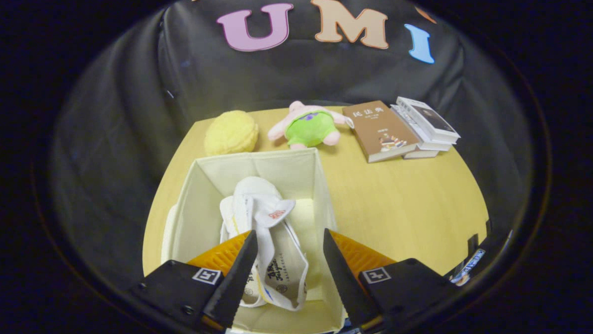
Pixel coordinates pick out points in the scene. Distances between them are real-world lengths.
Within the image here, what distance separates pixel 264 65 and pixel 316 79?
0.26 m

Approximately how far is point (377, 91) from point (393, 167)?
550mm

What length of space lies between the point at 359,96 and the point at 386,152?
1.672 feet

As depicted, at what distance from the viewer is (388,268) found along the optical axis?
6.2cm

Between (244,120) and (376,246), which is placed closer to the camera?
(376,246)

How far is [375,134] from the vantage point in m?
0.44

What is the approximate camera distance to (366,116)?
0.51m

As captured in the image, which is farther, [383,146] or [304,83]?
[304,83]

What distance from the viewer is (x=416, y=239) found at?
0.864 feet

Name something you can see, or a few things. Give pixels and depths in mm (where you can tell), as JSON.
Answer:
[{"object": "white shoe", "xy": [264, 220]}, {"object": "round yellow plush", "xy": [231, 132], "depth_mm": 404}, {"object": "brown book", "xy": [381, 131], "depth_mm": 442}, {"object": "open cream fabric storage box", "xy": [272, 167], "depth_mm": 245}, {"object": "wooden table", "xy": [410, 206], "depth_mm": 327}]

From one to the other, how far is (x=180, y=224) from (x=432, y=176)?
631 millimetres

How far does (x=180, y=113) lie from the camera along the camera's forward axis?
0.70 m

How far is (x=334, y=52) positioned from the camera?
53.9 cm

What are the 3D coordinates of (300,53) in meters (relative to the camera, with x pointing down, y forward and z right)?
(-0.575, 0.548, 0.017)

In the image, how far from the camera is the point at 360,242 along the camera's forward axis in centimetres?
28.2

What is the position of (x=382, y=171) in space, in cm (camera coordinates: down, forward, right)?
(1.2, 40.8, 23.8)

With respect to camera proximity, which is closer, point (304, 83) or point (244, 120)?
point (244, 120)

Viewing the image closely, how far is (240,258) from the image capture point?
9.0 cm
